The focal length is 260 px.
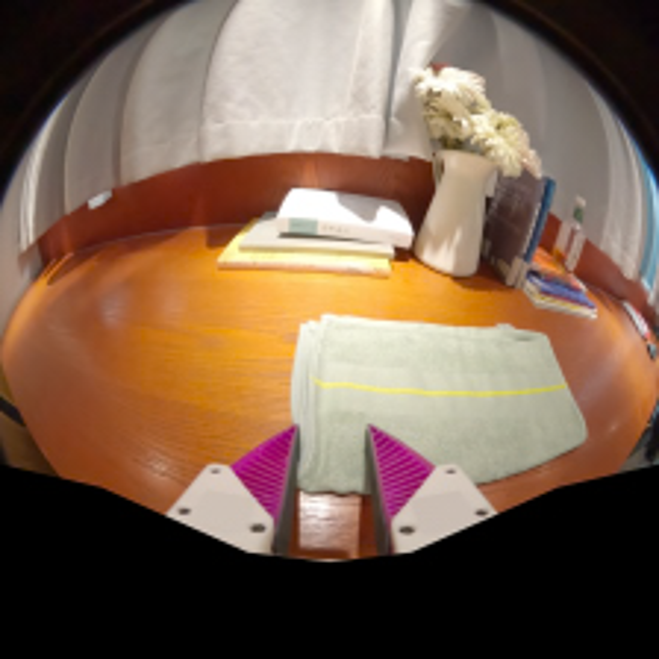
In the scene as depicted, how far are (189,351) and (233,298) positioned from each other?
0.339 feet

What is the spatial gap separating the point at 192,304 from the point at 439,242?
1.307ft

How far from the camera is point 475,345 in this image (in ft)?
0.912

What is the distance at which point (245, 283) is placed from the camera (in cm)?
35.9

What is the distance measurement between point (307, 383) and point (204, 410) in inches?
4.02

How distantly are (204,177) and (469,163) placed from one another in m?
0.540

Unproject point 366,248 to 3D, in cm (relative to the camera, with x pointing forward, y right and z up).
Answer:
(39.1, 5.7, 12.7)

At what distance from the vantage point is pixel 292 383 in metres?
0.237

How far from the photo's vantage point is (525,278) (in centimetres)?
39.4

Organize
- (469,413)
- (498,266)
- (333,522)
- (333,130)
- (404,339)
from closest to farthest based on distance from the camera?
(333,522)
(469,413)
(404,339)
(333,130)
(498,266)

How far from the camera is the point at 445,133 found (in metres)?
0.268

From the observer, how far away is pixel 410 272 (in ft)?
1.331

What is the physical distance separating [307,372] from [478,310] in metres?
0.271

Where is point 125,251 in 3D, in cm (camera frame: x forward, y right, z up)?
(47.5, -52.5, 19.8)

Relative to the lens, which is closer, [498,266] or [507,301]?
[507,301]

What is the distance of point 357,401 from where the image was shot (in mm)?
225

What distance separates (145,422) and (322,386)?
0.183 metres

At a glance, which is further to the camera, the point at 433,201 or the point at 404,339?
the point at 433,201

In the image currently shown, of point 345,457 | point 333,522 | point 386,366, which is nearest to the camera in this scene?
point 333,522

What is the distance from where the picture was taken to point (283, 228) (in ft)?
1.285

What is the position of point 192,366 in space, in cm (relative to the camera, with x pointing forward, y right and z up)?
(24.6, -14.7, -4.0)

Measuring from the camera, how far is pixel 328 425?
207 millimetres

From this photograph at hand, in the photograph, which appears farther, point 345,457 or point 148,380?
point 148,380
